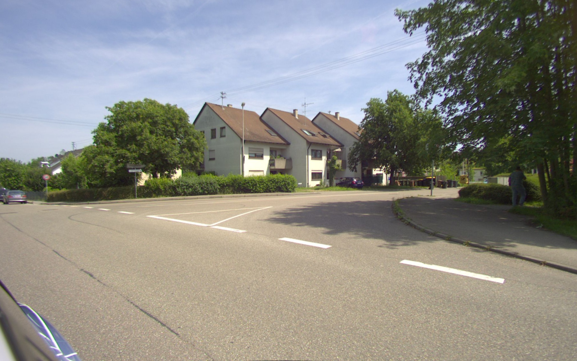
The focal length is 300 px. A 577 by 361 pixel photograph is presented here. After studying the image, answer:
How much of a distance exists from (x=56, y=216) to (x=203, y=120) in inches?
1122

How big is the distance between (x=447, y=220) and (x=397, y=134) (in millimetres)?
27430

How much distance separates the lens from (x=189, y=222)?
1094cm

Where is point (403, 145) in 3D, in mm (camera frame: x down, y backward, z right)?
(-3737, -33801, 13444)

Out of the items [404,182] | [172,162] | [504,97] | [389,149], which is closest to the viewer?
[504,97]

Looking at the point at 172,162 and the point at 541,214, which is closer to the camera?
the point at 541,214

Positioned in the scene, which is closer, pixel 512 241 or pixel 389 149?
pixel 512 241

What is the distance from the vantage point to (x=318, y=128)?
47.2 meters

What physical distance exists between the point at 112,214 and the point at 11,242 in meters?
6.34

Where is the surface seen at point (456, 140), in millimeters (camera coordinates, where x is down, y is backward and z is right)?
(-1366, -10681, 6143)

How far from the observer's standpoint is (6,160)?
66002 mm

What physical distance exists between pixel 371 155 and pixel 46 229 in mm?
35006

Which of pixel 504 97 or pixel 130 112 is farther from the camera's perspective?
pixel 130 112

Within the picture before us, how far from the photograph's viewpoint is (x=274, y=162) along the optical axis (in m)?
38.1

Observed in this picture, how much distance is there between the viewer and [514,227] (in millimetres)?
8931

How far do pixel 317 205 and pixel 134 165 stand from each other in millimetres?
17983

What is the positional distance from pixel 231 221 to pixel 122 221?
4.28 metres

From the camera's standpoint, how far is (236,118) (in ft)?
132

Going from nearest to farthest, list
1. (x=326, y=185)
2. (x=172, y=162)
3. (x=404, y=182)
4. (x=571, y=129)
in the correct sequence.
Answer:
(x=571, y=129), (x=172, y=162), (x=326, y=185), (x=404, y=182)

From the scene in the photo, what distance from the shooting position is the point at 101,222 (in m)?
11.3

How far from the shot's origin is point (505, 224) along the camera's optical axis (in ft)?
30.7

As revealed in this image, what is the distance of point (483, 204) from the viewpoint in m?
14.2

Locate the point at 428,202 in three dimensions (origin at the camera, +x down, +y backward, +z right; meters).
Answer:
(1.10, -15.01, 7.24)
